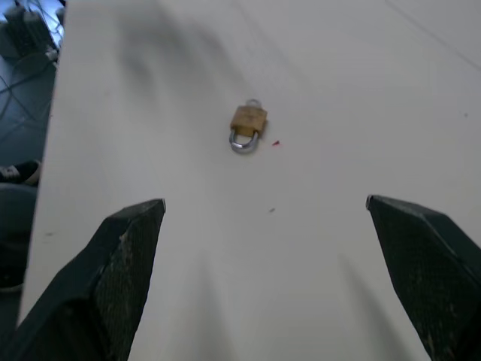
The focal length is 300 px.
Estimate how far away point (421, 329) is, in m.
0.074
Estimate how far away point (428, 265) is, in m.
0.070
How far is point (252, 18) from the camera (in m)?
0.317
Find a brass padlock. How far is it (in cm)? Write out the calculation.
Location: (249, 119)
Opposite edges: (232, 120), (262, 132)
Size in pixels = sqrt((262 - 232)^2 + (132 - 120)^2) = 32 px
Physical size: about 2.3 cm
Distance from the camera = focal length * physical size / size in pixels = 300 * 2.3 / 32 = 21.6 cm
